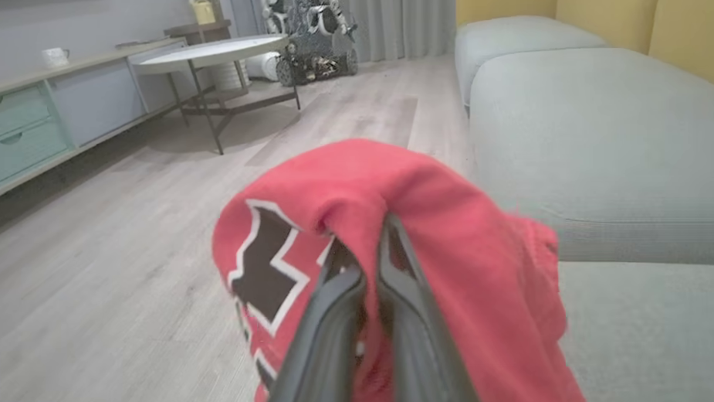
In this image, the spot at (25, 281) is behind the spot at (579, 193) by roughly 62.4cm.
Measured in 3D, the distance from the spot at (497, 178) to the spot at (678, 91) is 48.5cm.
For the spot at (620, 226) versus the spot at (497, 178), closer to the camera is the spot at (620, 226).
